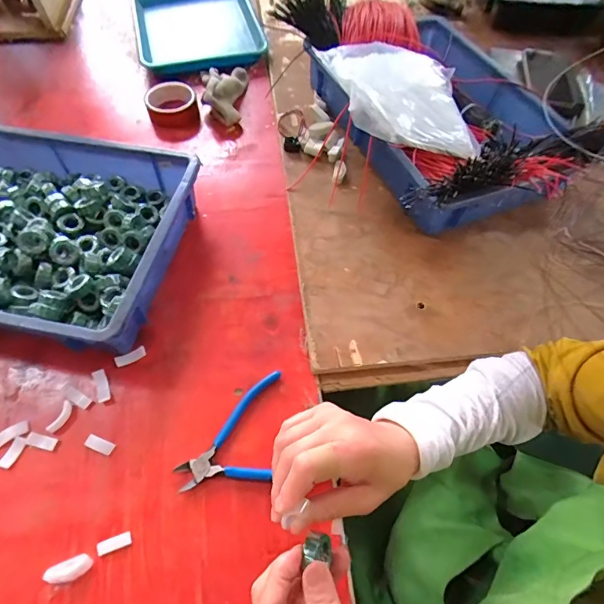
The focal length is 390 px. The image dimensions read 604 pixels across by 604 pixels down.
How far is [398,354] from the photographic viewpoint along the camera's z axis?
46.6cm

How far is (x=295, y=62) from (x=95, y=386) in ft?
2.271

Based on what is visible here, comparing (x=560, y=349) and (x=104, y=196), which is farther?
(x=104, y=196)

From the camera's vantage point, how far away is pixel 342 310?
1.614ft

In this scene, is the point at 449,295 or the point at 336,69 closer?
the point at 449,295

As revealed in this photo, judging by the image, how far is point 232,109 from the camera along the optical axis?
2.232ft

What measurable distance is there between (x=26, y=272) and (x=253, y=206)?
0.307m

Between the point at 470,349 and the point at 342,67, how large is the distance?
1.411ft

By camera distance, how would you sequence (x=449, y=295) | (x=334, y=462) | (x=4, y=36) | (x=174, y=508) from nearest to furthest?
(x=334, y=462) → (x=174, y=508) → (x=449, y=295) → (x=4, y=36)

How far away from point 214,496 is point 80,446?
154mm

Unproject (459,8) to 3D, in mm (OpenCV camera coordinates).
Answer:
(363, -675, 905)

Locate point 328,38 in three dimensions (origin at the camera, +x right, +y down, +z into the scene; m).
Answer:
(0.045, -0.440, 0.658)

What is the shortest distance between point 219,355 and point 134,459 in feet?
0.468

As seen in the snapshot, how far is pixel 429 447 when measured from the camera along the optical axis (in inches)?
12.91

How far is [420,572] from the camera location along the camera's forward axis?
407 millimetres

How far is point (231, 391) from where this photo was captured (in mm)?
453

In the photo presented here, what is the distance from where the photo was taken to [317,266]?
0.526m

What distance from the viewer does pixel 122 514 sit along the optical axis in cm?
38.4

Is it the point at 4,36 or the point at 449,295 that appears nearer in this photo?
the point at 449,295

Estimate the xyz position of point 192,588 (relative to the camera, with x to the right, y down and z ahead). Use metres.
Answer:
(-0.099, 0.259, 0.356)

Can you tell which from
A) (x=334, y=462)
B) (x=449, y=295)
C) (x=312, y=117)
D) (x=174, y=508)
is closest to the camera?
(x=334, y=462)

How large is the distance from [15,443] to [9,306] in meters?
0.152

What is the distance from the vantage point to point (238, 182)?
626mm
